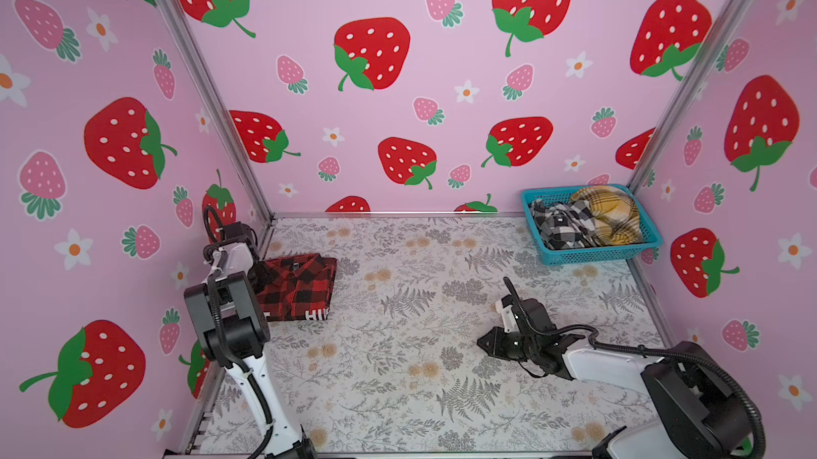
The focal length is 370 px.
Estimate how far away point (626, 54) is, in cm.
88.3
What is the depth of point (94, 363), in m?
0.62
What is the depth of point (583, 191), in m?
1.16
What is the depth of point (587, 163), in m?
1.13
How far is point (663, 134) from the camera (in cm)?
101.0
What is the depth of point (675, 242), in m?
0.99
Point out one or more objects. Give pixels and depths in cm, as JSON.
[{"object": "black white plaid shirt", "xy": [561, 226], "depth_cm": 106.4}, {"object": "yellow plaid shirt", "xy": [615, 218], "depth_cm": 108.6}, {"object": "teal plastic basket", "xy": [580, 223], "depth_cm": 109.0}]
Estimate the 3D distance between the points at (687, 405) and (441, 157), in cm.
84.9
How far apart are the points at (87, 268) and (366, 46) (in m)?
0.71
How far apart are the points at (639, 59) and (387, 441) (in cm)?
106.7
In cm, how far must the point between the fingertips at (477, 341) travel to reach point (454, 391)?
12.9
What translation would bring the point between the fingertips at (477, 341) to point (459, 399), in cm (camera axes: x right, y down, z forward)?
-4.8, 12.1, -5.3
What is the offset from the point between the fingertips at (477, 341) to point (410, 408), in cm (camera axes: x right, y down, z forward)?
-16.2, 13.6, -6.6
